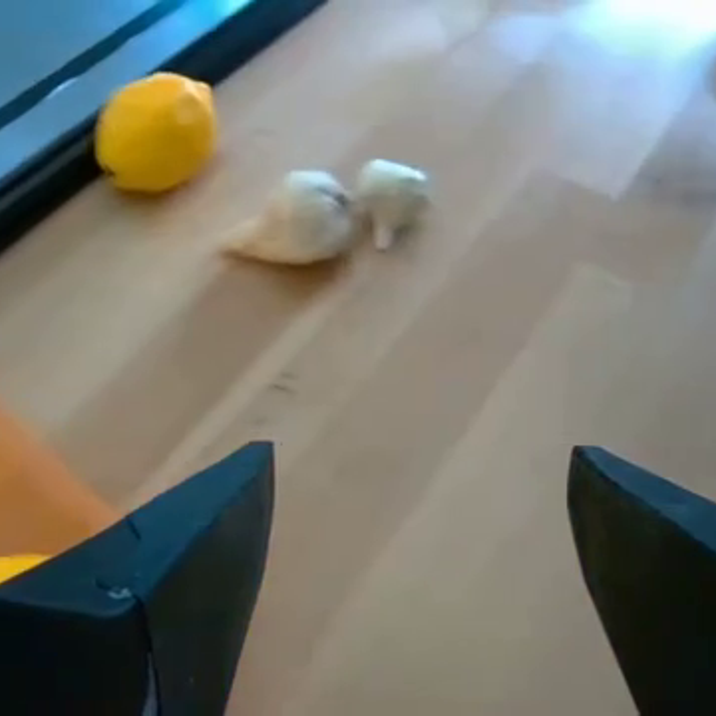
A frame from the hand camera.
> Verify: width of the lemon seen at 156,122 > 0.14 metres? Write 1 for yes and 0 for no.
0
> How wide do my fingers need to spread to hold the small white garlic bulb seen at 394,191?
0.037 metres.
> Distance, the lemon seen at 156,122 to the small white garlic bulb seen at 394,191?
0.122 metres.
